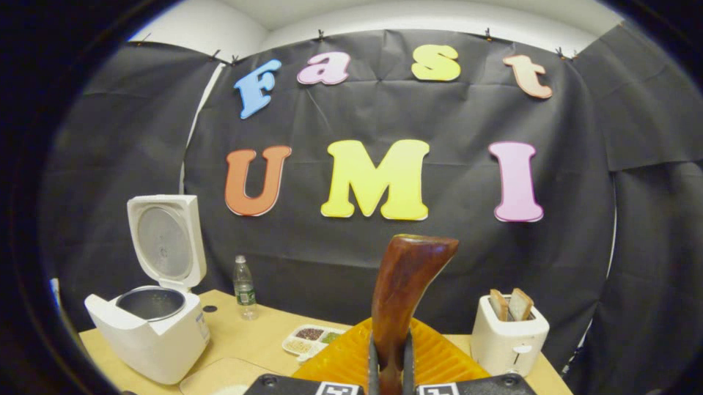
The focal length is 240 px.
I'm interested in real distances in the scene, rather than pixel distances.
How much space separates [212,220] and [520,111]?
1337 mm

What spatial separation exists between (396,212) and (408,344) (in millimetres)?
658

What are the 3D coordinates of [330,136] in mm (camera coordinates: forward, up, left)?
(851, 259, 84)

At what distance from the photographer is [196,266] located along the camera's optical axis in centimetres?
41.7

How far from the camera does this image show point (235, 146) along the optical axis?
934 millimetres

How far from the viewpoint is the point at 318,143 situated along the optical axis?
84.8 centimetres

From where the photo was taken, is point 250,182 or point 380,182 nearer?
point 380,182

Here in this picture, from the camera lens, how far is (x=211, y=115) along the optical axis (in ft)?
3.31

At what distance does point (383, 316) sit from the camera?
0.296 ft

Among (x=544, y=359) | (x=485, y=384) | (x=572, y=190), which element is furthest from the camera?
(x=572, y=190)

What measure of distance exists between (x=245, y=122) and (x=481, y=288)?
3.909 feet

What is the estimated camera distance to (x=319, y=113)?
878mm

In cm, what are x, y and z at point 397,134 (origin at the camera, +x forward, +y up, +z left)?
(78.5, 25.4, -15.3)

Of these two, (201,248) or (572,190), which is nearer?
(201,248)

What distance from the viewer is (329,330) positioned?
1.879 ft

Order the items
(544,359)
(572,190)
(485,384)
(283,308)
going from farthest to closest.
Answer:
(283,308), (572,190), (544,359), (485,384)

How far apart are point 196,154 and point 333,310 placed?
105.9cm

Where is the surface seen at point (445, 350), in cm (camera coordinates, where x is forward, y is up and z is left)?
(8.1, -8.1, -4.2)

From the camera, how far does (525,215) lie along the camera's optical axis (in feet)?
1.91

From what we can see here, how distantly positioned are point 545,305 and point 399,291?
2.712 feet

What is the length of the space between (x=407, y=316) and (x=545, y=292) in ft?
2.61

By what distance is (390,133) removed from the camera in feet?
2.61

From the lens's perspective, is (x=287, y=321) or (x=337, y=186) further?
(x=337, y=186)
